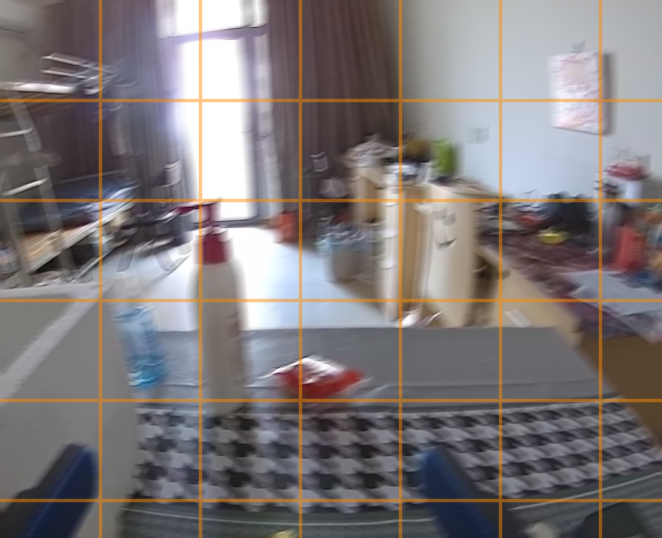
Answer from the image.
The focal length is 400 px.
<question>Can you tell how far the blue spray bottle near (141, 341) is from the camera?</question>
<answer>36.8 cm</answer>
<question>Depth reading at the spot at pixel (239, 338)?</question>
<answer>33.8 cm</answer>
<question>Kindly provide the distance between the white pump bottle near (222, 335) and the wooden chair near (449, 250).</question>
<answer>92.6 cm</answer>
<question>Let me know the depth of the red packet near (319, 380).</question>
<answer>37.0 cm</answer>
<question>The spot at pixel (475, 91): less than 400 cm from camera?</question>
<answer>yes</answer>
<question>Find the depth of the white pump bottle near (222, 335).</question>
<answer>32.2 cm</answer>
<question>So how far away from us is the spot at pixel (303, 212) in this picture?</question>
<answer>346.8 cm</answer>
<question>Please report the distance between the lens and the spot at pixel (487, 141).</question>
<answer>194.8 cm</answer>
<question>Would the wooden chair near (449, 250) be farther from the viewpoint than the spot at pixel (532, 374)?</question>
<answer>yes</answer>
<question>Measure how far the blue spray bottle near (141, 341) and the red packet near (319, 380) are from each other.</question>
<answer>18.6 cm</answer>
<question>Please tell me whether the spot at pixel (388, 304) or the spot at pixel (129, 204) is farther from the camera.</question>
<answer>the spot at pixel (129, 204)</answer>
